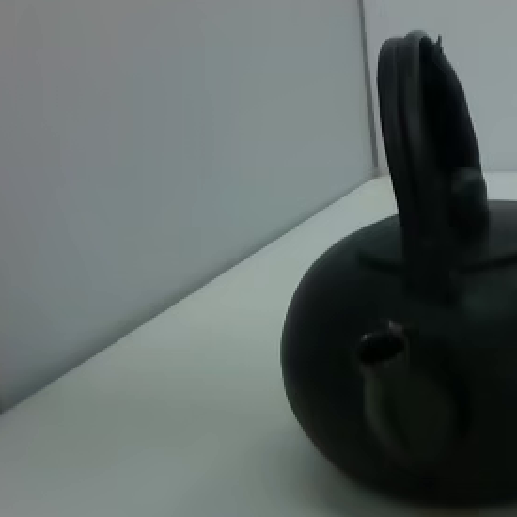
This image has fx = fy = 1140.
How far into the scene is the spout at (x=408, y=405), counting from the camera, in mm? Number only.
342
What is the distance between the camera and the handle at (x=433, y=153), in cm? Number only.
34
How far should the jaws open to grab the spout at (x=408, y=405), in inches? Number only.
1
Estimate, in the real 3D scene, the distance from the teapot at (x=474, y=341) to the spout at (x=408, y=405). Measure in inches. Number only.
1
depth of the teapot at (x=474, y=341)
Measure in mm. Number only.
344
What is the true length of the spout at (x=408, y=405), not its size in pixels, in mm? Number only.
47
